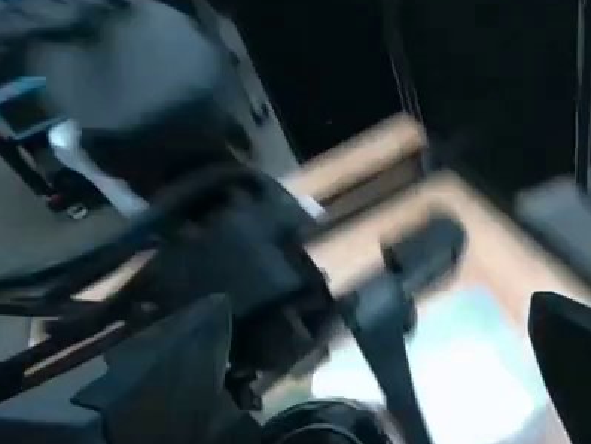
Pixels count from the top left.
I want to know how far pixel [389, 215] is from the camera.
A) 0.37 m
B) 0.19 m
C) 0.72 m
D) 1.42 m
C
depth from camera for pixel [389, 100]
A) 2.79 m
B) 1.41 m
B
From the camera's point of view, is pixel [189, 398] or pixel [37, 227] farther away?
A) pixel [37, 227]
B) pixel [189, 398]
A
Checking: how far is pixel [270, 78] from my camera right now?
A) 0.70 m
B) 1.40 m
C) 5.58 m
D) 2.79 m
B
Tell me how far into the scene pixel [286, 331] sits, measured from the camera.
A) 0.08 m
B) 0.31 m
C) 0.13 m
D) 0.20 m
D
